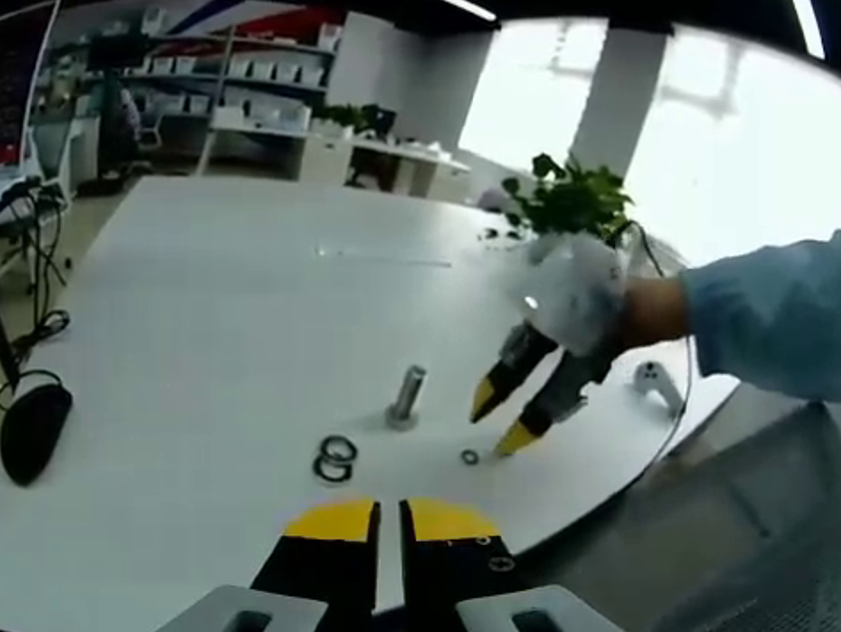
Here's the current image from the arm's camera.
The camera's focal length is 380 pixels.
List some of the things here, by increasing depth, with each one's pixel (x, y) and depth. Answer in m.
- white plastic part: [575, 296], 0.219 m
- black rubber ring: [345, 454], 0.351 m
- silver metal bolt: [400, 415], 0.396 m
- white plastic part: [649, 376], 0.566 m
- green potted plant: [568, 198], 0.983 m
- white desk: [322, 159], 2.931 m
- green potted plant: [345, 121], 3.308 m

